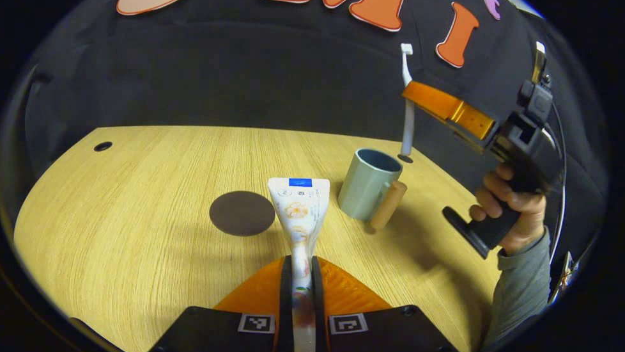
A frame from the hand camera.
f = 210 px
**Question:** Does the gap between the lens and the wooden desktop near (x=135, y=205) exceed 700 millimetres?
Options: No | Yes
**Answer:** No

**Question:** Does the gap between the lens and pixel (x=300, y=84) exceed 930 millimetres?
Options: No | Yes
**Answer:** No

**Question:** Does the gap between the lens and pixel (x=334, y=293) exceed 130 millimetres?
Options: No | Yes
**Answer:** No

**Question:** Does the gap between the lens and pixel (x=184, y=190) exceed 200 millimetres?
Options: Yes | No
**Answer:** Yes

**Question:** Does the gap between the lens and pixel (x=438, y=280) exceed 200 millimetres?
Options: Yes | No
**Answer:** Yes

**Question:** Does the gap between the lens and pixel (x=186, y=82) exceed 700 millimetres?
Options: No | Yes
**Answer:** No

